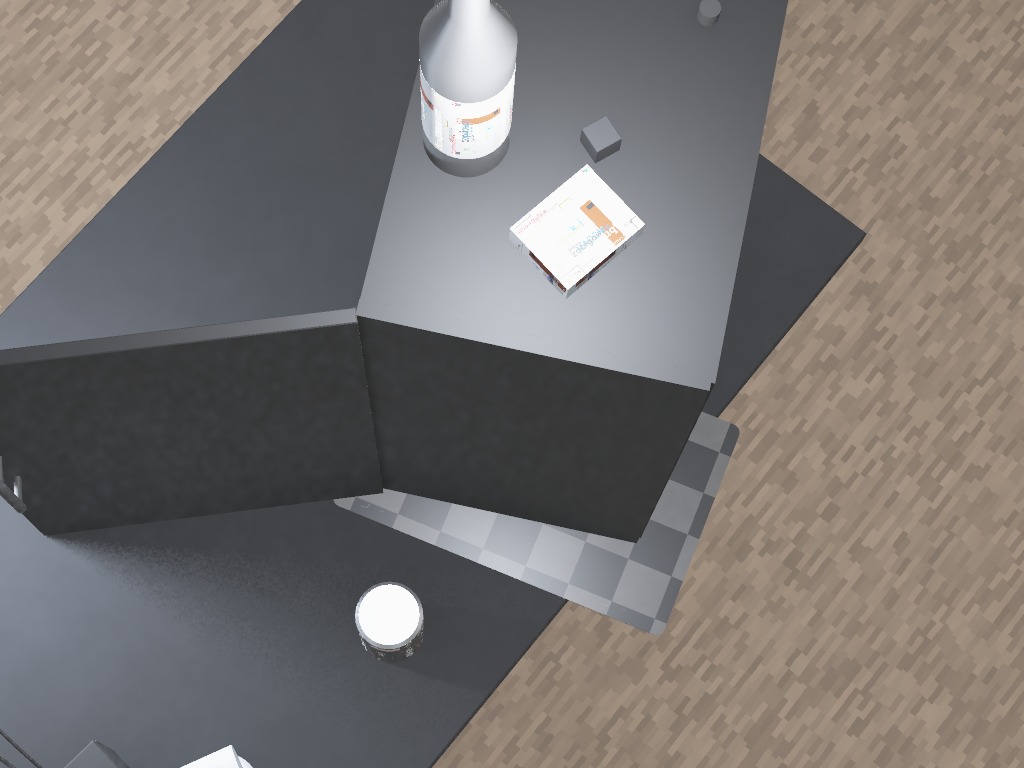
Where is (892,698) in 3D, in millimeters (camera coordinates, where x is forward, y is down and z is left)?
(3053, 514, -622)

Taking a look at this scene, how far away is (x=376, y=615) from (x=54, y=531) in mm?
399

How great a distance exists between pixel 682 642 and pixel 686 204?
157.5 cm

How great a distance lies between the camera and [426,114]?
5.027ft

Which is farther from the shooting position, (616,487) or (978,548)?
(978,548)

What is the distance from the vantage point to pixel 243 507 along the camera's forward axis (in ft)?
7.058

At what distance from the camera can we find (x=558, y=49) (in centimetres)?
164.7

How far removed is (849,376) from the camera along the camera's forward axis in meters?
3.207

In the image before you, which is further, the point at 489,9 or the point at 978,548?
the point at 978,548

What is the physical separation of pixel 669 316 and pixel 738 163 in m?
0.154

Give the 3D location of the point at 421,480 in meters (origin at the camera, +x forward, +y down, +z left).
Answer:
(2.102, 0.109, 0.102)

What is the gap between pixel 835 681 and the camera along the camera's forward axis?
305.8 centimetres

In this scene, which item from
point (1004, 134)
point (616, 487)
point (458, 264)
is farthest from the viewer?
point (1004, 134)

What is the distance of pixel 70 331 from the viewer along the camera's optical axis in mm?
2226

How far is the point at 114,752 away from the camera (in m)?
2.073

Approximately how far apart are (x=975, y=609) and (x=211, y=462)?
161.2 centimetres

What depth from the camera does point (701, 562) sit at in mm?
3107
